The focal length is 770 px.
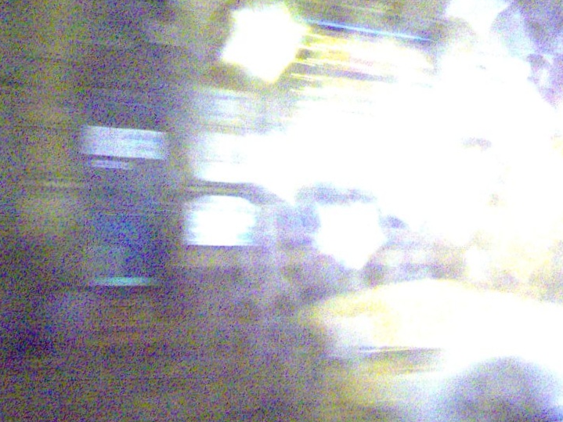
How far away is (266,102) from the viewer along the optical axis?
360 inches

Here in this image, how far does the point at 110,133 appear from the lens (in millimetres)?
8867

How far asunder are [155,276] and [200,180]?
46.4 inches

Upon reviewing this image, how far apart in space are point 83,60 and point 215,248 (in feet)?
7.76

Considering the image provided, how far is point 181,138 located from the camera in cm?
883

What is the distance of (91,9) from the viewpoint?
874 cm

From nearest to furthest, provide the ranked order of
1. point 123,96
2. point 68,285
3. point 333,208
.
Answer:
point 68,285, point 123,96, point 333,208

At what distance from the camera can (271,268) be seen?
9.00 m

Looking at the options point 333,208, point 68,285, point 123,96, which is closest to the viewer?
point 68,285

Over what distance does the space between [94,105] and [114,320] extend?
87.9 inches

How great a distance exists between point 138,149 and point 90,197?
716 millimetres

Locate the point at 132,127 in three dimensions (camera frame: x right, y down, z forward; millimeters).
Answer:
(-1588, -887, 8933)

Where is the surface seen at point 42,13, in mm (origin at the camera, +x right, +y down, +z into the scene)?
(-2345, -1908, 8325)

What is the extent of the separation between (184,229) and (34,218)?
1509mm

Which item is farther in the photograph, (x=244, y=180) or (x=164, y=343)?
(x=244, y=180)

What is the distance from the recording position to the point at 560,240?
595cm

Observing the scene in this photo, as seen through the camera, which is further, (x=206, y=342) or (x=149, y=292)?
(x=149, y=292)

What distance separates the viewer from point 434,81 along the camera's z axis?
394 inches

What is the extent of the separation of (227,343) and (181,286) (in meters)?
0.77

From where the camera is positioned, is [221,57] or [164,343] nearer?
[164,343]

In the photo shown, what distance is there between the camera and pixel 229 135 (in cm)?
901

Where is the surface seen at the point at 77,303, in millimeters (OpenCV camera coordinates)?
(-1903, 856, 7871)

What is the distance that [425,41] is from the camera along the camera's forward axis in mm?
10119
